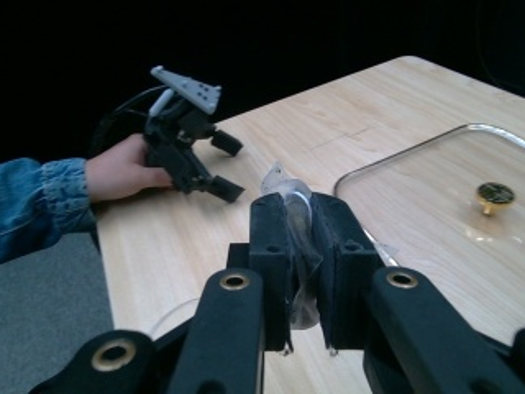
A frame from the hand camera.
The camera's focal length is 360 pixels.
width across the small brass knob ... 1.3 inches
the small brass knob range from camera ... 13.6 inches
